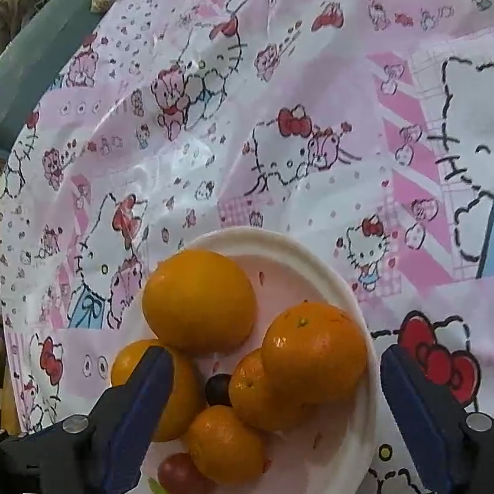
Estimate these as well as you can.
Width across the orange located at column 197, row 303, please. In cm, please.
6
Find the depth of the orange located at column 197, row 303. In cm, please.
18
